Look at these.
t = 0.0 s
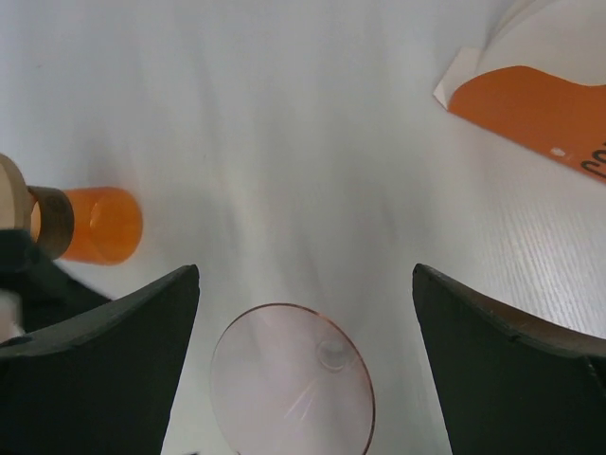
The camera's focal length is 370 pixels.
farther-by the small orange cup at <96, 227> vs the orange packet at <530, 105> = 14 cm
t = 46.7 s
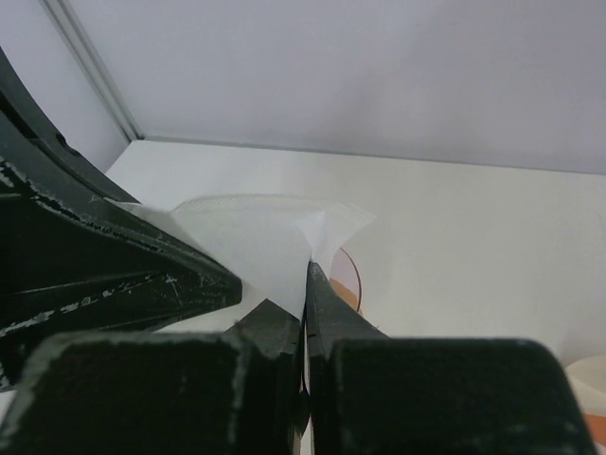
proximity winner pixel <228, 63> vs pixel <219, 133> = Pixel <228, 63>
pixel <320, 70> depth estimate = 59 cm
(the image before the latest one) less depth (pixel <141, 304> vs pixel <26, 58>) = Pixel <141, 304>
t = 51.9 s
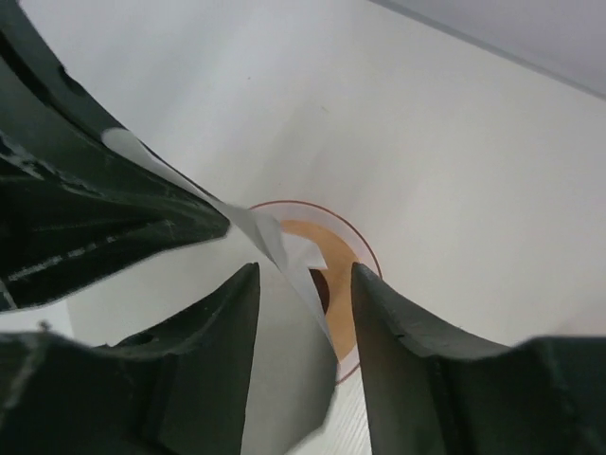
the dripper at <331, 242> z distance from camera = 29 cm
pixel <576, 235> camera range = 44 cm
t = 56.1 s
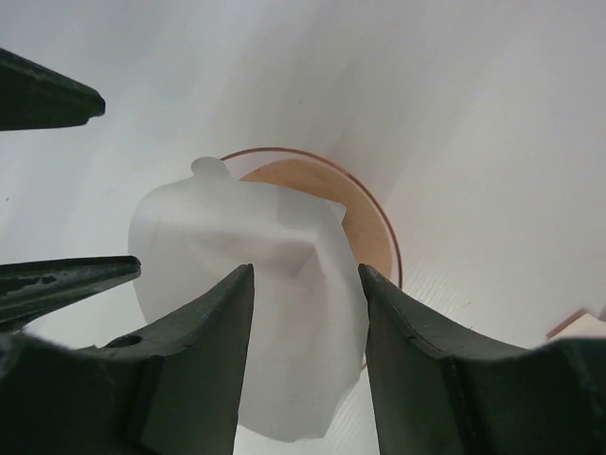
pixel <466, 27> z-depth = 35 cm
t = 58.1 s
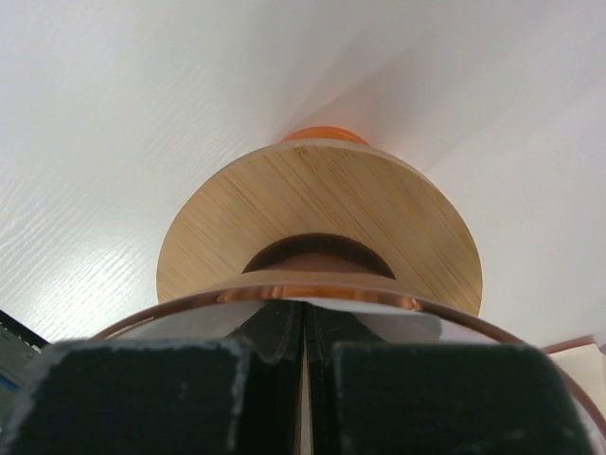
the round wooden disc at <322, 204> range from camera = 12 cm
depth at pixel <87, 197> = 27 cm
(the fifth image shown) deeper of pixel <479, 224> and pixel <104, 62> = Pixel <479, 224>
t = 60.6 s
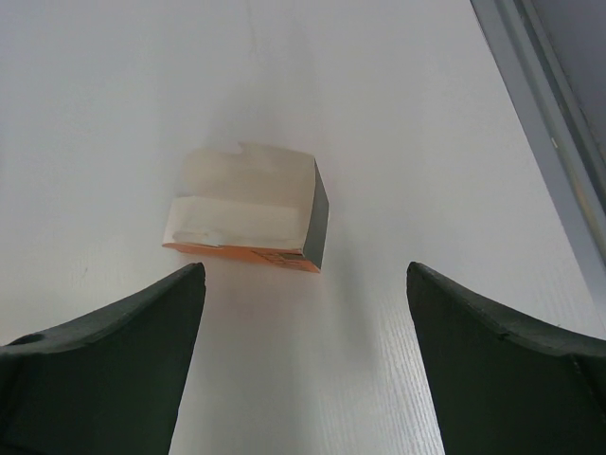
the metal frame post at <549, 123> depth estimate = 33 cm
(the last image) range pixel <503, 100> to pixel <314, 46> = 19 cm
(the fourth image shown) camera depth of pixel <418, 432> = 7 cm
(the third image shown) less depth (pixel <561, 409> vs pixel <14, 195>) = Pixel <561, 409>
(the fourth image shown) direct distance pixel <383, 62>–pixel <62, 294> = 35 cm
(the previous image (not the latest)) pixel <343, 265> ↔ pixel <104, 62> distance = 22 cm
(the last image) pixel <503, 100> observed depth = 33 cm
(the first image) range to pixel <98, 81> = 45 cm
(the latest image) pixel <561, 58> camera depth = 35 cm
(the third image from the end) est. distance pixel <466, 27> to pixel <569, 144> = 15 cm
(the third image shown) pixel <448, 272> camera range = 43 cm
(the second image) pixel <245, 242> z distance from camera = 14 cm
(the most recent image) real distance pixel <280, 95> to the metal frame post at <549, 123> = 25 cm
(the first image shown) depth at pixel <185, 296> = 13 cm
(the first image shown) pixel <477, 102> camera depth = 25 cm
